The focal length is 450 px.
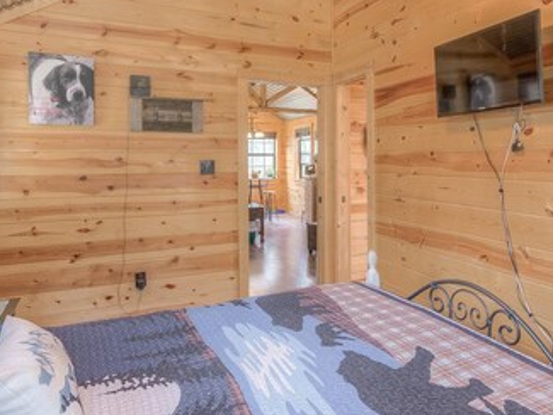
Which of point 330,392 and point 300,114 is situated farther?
point 300,114

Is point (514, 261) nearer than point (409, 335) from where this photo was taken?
No

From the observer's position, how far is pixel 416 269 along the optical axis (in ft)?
10.6

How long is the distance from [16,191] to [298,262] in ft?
11.2

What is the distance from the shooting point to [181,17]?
145 inches

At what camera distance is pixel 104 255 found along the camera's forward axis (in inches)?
147

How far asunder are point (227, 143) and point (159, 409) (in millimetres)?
2794

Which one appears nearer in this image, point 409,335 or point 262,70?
point 409,335

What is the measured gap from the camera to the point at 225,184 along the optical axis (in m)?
3.99

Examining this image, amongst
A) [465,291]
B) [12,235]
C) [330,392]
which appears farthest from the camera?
[12,235]

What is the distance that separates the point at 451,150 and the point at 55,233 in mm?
2979

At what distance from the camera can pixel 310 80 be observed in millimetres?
4113

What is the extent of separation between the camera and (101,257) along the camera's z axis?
3732 mm

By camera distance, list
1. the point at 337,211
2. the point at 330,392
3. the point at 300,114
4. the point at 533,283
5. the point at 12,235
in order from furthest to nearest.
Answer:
the point at 300,114, the point at 337,211, the point at 12,235, the point at 533,283, the point at 330,392

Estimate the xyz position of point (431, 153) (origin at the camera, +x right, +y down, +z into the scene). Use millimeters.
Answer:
(1075, -380, 2951)

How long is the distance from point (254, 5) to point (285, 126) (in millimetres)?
7628

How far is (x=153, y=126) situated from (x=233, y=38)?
104cm

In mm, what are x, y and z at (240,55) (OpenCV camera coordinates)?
(-302, -1369, 3873)

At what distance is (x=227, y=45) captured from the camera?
12.5 feet

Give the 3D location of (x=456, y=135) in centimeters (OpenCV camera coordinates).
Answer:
(116, -47, 271)

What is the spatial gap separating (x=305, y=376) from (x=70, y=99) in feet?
9.61

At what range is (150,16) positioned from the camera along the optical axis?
3604 millimetres

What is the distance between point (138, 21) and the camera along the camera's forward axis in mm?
3584
